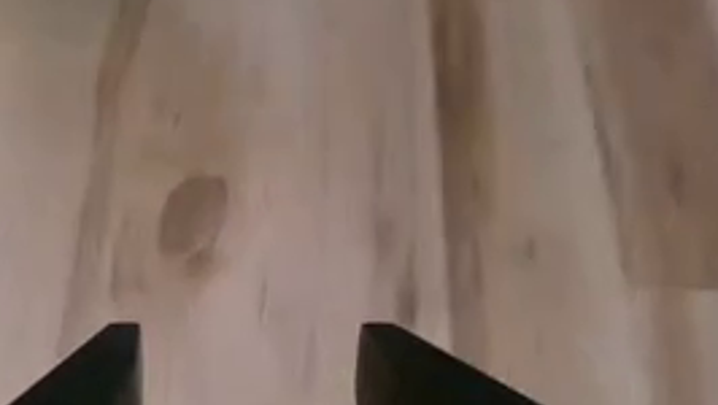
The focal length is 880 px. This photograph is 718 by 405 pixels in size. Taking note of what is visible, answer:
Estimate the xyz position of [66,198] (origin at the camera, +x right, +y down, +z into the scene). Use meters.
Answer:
(-0.079, -0.001, 0.227)

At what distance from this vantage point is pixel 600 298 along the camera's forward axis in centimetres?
23.4

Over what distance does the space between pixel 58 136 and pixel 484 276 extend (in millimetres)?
122

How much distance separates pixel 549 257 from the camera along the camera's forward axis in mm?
239

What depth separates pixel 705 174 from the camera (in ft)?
0.861

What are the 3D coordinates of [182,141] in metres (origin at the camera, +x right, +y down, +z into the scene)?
(-0.050, -0.017, 0.243)

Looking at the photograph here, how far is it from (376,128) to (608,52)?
3.12 inches

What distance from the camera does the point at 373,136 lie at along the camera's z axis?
0.834 feet

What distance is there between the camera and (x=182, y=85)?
256 millimetres

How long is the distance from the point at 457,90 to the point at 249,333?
0.332 ft

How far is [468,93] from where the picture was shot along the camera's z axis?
26.8cm

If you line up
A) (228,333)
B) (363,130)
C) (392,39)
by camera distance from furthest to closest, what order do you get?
(392,39) > (363,130) > (228,333)

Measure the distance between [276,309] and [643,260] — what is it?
96 mm

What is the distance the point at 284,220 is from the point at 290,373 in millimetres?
44

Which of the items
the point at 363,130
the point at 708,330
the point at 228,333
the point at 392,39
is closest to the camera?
the point at 228,333

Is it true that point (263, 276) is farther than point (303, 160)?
No

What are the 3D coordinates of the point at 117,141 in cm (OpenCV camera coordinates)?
(-6.8, -1.7, 24.0)

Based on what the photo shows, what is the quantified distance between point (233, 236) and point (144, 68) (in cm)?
6.5

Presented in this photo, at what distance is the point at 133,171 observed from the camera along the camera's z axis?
0.235 meters

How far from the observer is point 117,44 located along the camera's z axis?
0.858ft

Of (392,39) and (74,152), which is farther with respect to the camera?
(392,39)

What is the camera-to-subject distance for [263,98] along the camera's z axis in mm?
256
